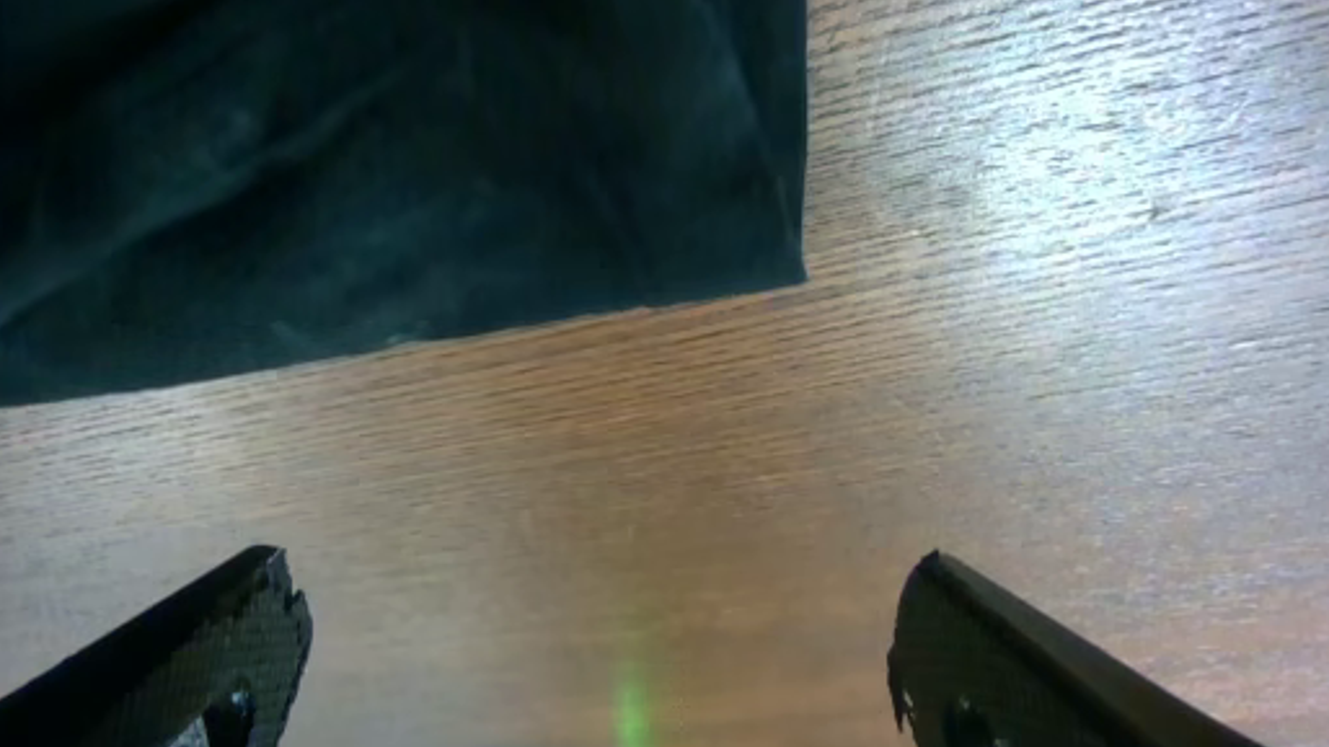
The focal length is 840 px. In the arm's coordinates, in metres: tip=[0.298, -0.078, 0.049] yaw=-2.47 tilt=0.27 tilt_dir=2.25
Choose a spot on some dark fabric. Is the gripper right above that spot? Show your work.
Dark fabric: pixel (265, 94)
Where the gripper would land: (600, 312)
Offset right in the picture: about -0.044 m
Offset up in the picture: about 0.036 m
Picture right, in the arm's axes = (cos(yaw), sin(yaw)) = (cos(-2.47), sin(-2.47)) = (-0.783, -0.622)
Picture up, in the arm's axes = (-sin(yaw), cos(yaw)) = (0.622, -0.783)
Move = offset right * picture right + offset up * picture up = -0.044 * (-0.783, -0.622) + 0.036 * (0.622, -0.783) = (0.057, -0.001) m
New position = tip + move = (0.298, -0.078) + (0.057, -0.001) = (0.355, -0.079) m
Length of the move = sqrt(0.057^2 + (-0.001)^2) = 0.057 m
Lined up (within 0.02 m)? 0.057 >= 0.02, so no
